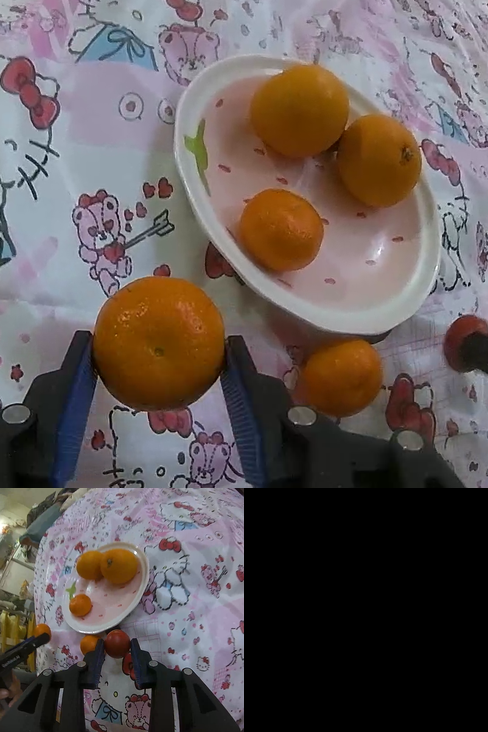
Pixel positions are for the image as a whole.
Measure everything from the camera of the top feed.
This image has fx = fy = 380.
**depth from camera for the pink plate near <367, 309>**
203 mm

**depth from camera for the spot at <325, 111>**
211 mm

**depth from camera for the orange mandarin near <158, 343>**
99 mm

**depth from camera for the spot at <257, 30>**
271 mm

**depth from camera for the spot at <128, 108>**
196 mm

**depth from camera for the spot at <144, 161>**
193 mm

**Where along the depth axis is the spot at <447, 214>, counting from the camera?**
279 mm

**The spot at <166, 166> is less than 410 mm from camera, true? Return a boolean.**
true

